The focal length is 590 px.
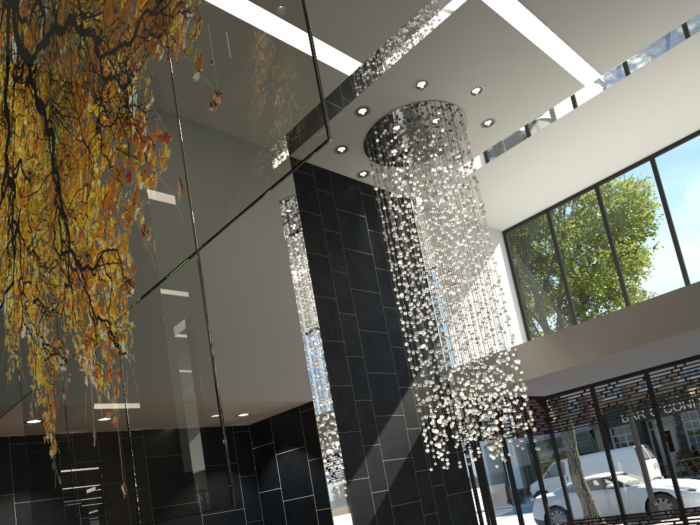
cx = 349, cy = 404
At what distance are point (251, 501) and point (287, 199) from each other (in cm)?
371

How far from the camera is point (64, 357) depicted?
191cm

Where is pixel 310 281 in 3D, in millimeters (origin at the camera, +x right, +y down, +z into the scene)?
(-479, -1461, 7053)

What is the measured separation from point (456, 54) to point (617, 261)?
4.68 meters

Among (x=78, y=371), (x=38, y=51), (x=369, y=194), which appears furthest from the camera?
(x=369, y=194)

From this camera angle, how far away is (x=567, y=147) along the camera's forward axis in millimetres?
8320

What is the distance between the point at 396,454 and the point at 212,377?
6.20 meters

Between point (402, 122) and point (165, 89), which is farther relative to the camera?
point (402, 122)

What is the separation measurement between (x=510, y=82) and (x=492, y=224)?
12.5 feet

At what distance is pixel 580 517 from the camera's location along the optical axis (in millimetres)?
9830

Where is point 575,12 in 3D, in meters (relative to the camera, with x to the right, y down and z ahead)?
(2.24, -3.88, 5.84)

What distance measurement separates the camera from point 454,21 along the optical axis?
18.6 ft

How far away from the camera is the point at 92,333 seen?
5.71 ft

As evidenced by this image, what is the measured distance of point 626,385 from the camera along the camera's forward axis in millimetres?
9241

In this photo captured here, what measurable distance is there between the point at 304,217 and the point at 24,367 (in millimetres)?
5532

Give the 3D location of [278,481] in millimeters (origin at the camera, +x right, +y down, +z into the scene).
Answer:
(-861, 934, 7102)

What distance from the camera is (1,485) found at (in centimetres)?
548

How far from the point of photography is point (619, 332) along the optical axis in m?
7.07

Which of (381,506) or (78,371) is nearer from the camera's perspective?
(78,371)

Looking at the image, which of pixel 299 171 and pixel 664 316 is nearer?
pixel 664 316

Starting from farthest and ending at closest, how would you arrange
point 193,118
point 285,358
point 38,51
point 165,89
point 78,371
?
point 285,358
point 38,51
point 78,371
point 165,89
point 193,118

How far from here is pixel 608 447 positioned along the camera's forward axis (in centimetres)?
948

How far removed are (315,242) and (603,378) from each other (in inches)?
198
